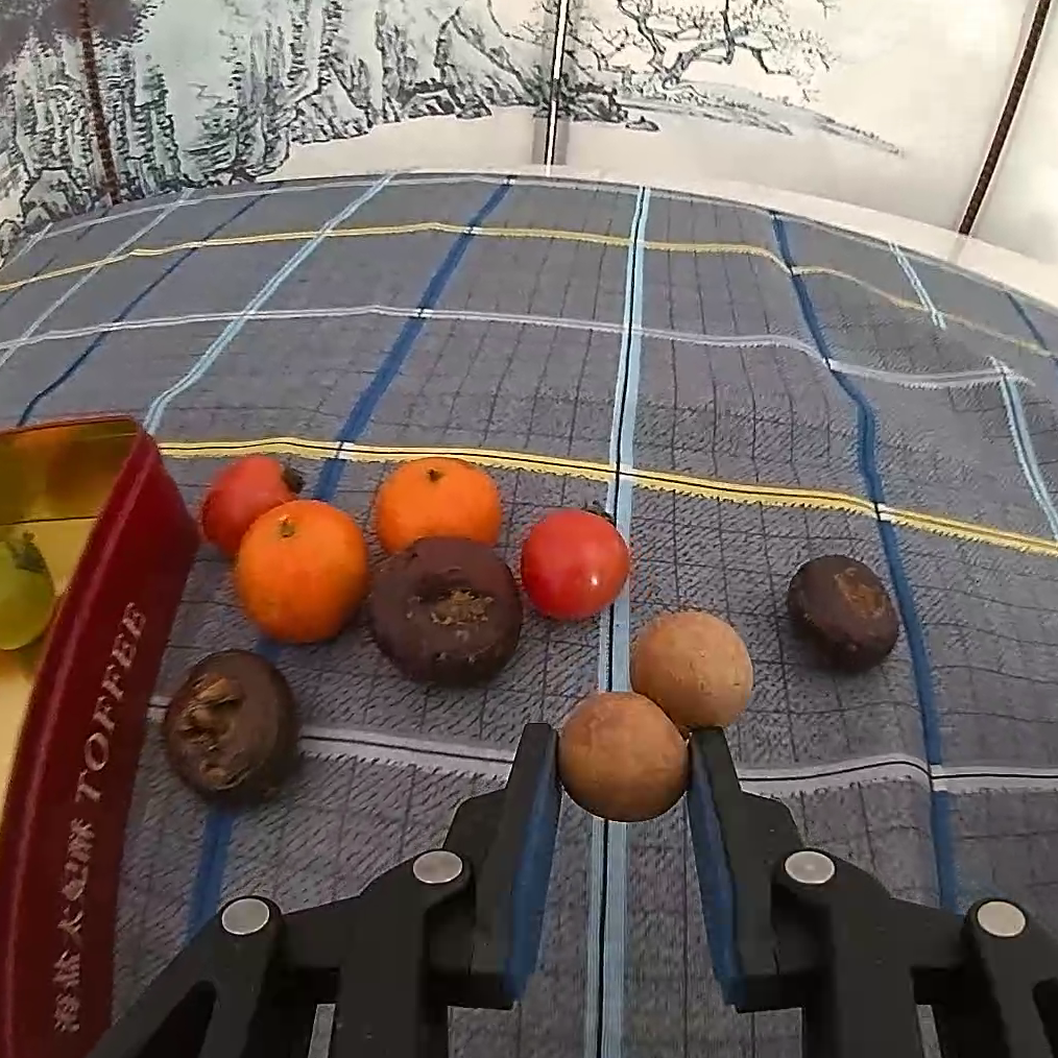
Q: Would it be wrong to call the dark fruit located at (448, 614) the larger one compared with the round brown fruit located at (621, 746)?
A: no
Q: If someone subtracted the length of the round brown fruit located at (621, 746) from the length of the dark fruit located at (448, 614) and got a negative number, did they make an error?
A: yes
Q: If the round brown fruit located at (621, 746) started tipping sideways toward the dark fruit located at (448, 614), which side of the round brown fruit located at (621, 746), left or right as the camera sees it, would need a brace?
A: left
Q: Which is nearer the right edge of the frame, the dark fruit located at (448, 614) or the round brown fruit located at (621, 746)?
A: the round brown fruit
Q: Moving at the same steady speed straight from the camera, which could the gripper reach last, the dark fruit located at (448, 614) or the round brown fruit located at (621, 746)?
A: the dark fruit
